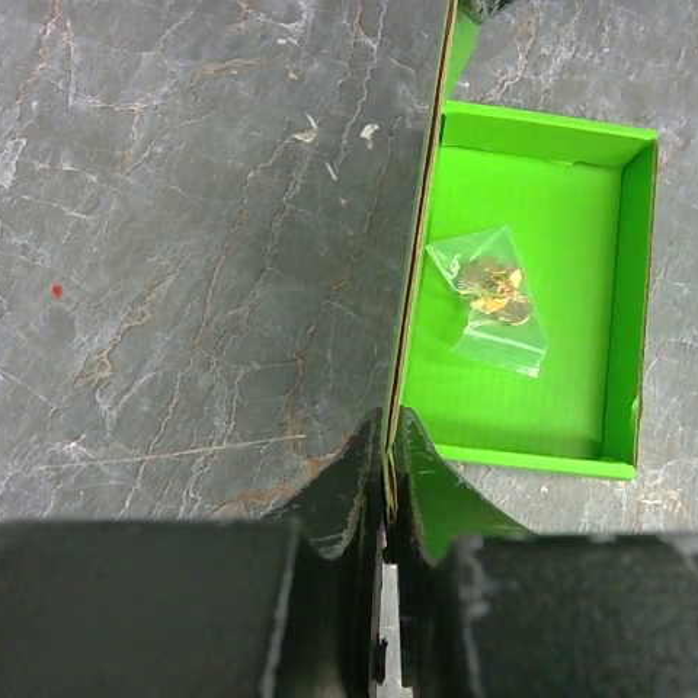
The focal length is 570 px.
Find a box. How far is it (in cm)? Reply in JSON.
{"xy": [564, 181], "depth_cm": 22.9}
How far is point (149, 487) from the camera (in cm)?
19.8
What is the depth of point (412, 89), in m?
0.233
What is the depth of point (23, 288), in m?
0.202
